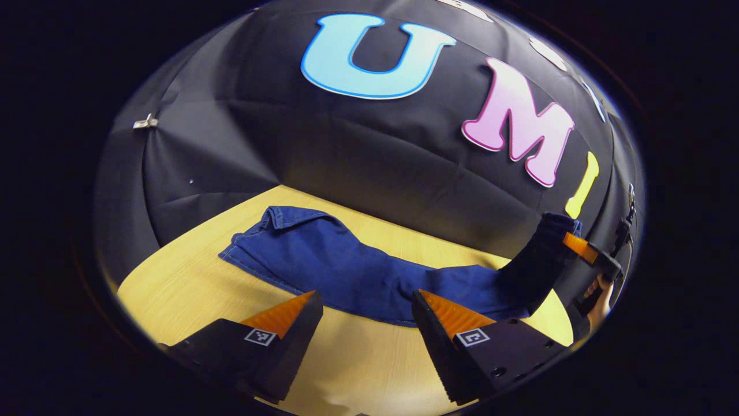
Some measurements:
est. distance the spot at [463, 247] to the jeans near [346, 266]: 41.5 cm
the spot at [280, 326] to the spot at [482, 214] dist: 51.6 cm
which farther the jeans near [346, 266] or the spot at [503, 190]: The spot at [503, 190]
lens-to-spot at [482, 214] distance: 43.7 cm
